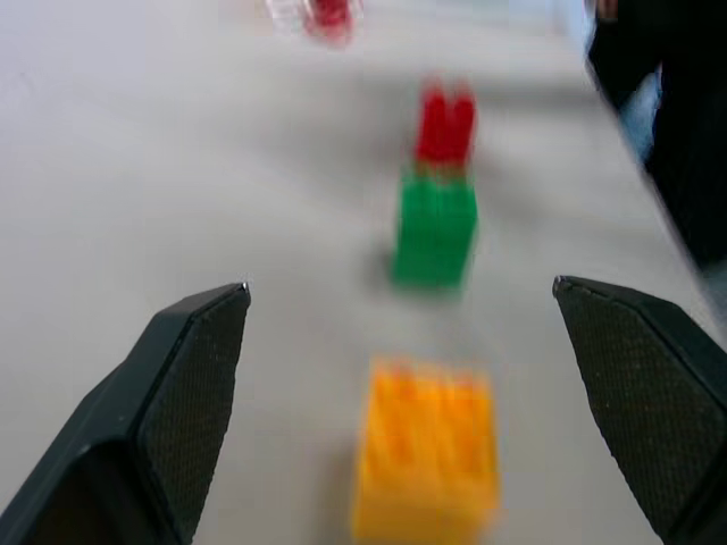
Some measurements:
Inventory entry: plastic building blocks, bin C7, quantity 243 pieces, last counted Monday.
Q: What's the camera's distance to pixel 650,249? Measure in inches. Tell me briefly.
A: Looks like 9.0 inches.
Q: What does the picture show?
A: Several colourful toy-like blocks sit on a pale surface, seen between two dark gripper fingers.
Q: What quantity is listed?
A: 243 pieces
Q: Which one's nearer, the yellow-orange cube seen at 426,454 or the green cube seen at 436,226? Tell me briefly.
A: Looks like the yellow-orange cube.
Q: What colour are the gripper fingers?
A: The gripper fingers are dark, close to black.
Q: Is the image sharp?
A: No, it's quite blurry.
